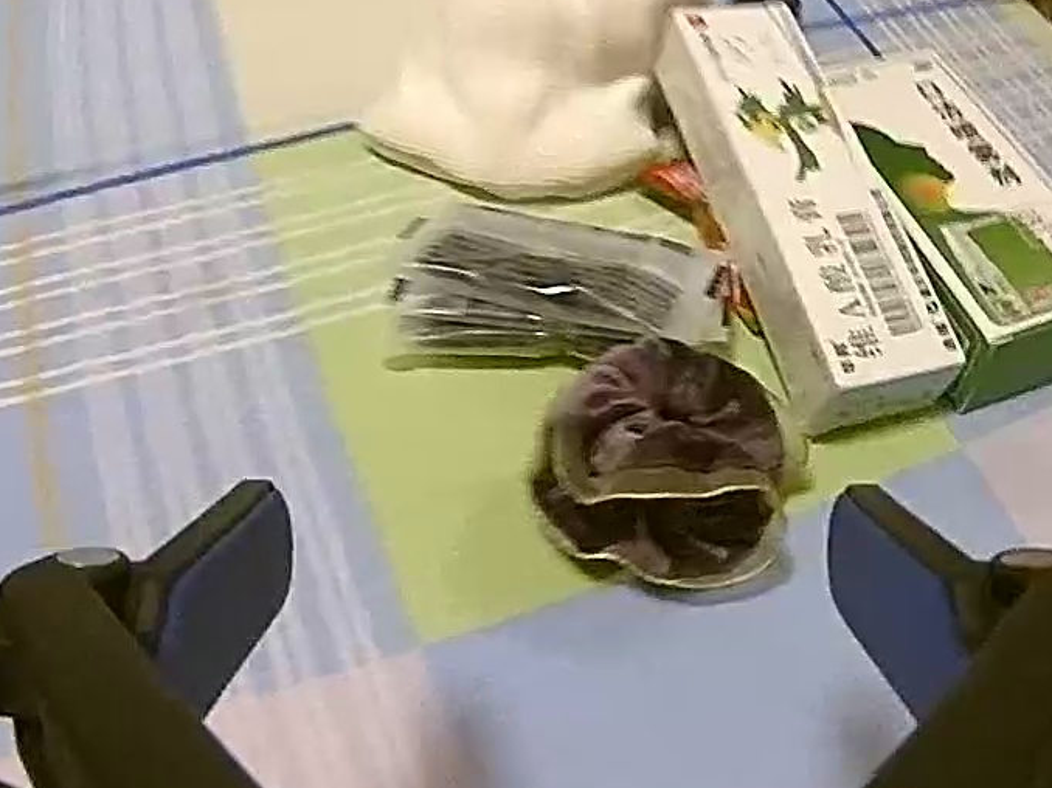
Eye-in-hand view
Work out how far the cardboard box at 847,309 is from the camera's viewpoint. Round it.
0.28 m
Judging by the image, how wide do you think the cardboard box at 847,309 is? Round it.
0.04 m
